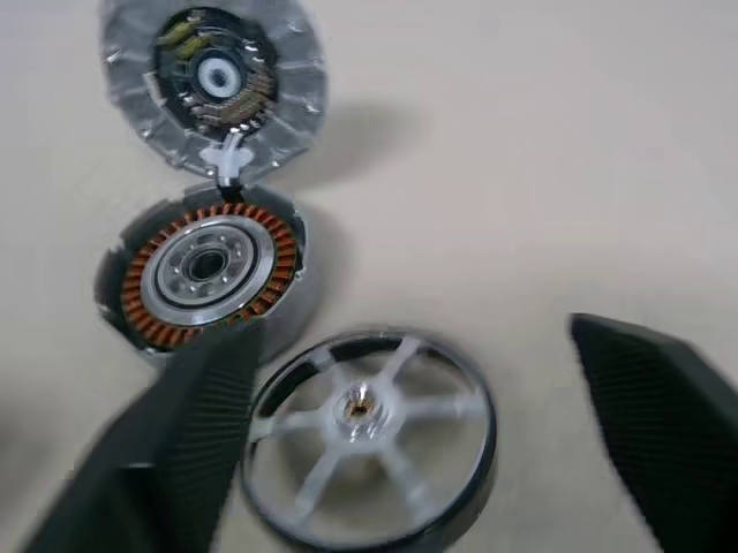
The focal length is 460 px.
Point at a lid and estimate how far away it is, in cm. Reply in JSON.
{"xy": [216, 81], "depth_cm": 20.2}
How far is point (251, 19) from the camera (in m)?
0.18
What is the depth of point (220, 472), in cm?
7.6
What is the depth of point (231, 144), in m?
0.21
